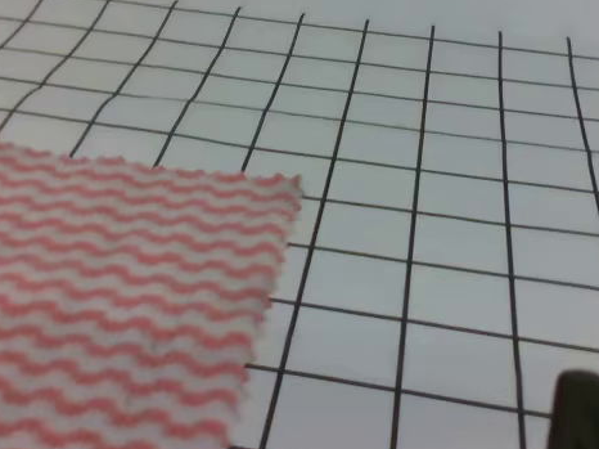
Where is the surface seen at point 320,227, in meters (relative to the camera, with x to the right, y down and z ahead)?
(0.011, 0.001, 0.390)

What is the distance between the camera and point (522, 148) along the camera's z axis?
0.460m

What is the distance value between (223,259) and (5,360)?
0.342 ft

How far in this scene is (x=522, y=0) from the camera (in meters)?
0.553

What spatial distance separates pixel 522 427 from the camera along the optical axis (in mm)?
307

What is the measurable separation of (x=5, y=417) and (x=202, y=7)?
1.209ft

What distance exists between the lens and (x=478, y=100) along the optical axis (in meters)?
0.500

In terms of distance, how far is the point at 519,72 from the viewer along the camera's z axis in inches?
20.88

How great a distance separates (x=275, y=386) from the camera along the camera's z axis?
311 mm

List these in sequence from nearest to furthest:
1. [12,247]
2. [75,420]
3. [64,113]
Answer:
[75,420] → [12,247] → [64,113]

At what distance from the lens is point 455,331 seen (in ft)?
1.126

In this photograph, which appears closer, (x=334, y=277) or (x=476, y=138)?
(x=334, y=277)

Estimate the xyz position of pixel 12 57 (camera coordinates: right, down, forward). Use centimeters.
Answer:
(-18.3, -10.6, 49.9)

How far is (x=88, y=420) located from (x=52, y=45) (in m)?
0.305

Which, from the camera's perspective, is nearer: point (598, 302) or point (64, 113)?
point (598, 302)

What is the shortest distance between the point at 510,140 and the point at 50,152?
0.263 metres

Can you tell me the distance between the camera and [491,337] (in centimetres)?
34.2

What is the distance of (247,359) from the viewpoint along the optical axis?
12.62 inches

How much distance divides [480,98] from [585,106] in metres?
0.066

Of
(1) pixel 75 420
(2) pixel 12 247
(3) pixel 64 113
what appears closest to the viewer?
(1) pixel 75 420

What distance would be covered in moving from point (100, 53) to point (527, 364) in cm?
33.5

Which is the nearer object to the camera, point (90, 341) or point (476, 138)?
point (90, 341)

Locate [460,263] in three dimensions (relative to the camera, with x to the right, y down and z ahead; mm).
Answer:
(78, 19, 378)
